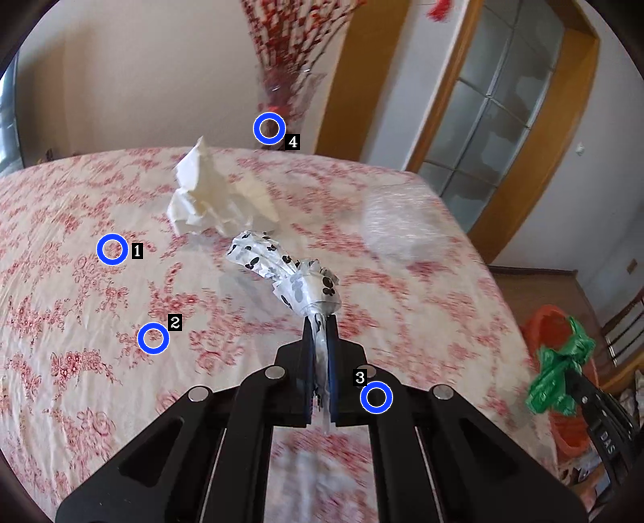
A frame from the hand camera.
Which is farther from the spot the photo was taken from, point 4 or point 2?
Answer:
Point 4
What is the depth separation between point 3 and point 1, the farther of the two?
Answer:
~11.6cm
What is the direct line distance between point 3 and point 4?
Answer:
~49.4cm
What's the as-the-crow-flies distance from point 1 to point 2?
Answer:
~11.2cm
